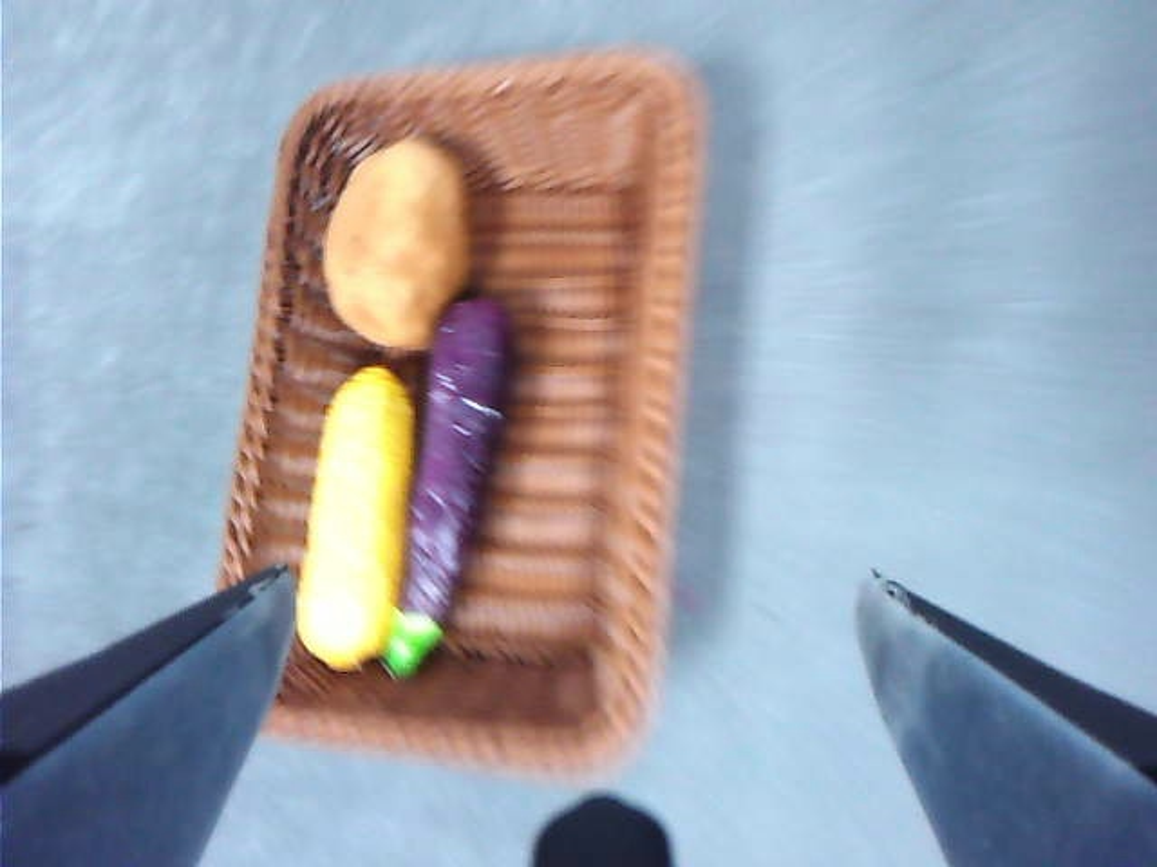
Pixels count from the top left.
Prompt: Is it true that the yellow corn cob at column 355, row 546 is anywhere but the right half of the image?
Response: yes

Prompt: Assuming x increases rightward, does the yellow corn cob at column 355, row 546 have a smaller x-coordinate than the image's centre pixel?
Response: yes

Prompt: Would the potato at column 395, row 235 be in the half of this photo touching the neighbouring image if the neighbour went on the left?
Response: yes

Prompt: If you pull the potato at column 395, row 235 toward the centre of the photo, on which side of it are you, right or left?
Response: right

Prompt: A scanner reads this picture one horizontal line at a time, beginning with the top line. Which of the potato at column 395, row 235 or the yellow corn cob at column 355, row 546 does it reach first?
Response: the potato

